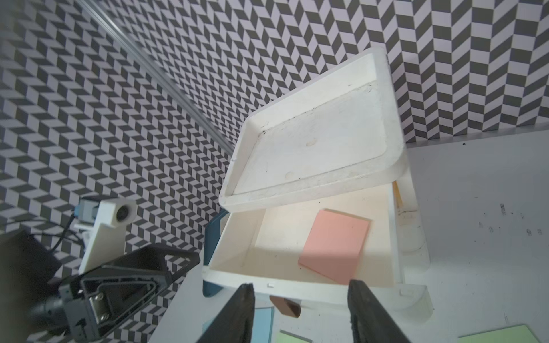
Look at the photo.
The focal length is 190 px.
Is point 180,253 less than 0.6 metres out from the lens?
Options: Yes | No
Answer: Yes
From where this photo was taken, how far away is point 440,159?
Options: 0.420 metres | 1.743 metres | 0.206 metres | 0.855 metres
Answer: 0.420 metres
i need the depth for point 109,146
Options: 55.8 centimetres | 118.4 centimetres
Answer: 55.8 centimetres
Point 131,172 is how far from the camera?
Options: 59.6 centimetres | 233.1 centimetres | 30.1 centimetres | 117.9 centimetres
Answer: 59.6 centimetres
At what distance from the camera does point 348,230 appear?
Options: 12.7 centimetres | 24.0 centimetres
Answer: 24.0 centimetres
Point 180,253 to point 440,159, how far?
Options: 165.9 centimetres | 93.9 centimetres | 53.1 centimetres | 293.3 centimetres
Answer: 53.1 centimetres
